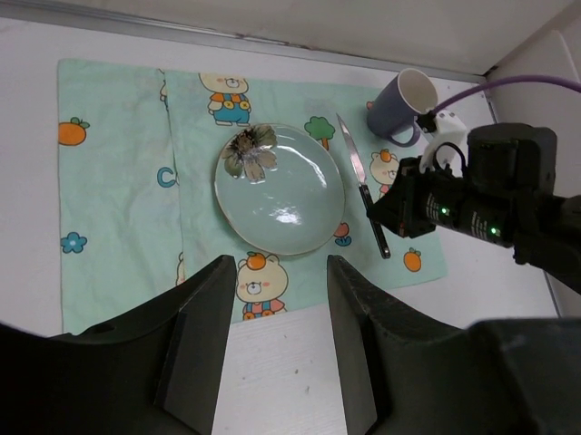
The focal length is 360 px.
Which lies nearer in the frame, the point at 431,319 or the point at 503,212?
the point at 431,319

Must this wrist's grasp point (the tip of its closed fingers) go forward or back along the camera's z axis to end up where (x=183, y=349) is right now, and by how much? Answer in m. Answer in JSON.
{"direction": "back", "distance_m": 0.068}

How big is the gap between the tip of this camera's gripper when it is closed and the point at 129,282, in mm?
323

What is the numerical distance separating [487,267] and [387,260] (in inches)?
9.05

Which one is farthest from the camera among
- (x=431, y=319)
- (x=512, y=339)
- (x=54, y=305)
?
(x=54, y=305)

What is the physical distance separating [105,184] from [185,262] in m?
0.134

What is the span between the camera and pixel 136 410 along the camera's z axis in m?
0.063

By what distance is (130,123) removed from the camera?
0.459 meters

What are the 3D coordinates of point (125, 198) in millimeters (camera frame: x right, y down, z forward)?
(-205, -30, 432)

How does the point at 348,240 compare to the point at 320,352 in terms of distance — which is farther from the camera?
the point at 348,240

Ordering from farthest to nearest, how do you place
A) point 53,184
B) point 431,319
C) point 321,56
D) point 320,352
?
point 321,56, point 320,352, point 53,184, point 431,319

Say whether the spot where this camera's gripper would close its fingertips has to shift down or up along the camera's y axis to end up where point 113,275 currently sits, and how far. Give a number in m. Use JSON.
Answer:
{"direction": "down", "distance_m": 0.044}

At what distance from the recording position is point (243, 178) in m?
0.498

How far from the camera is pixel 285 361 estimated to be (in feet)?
1.500

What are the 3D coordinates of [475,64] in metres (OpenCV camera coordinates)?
(0.415, -0.360, 0.801)

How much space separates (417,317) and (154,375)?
0.185 feet

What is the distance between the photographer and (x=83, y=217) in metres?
0.408

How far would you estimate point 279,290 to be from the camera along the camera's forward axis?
47.9cm

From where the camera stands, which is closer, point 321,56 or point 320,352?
point 320,352

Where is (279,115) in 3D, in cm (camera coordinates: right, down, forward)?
(-2.2, -16.8, 55.7)

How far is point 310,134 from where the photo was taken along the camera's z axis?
573 mm

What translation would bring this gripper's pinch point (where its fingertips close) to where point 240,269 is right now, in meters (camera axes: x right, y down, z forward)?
(-0.064, 0.046, 0.317)

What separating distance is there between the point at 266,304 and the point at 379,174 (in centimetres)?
29.8

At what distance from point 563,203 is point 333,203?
292 millimetres

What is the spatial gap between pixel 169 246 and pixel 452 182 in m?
0.342

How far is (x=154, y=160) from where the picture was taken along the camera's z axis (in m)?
0.458

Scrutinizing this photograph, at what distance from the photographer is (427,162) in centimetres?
41.4
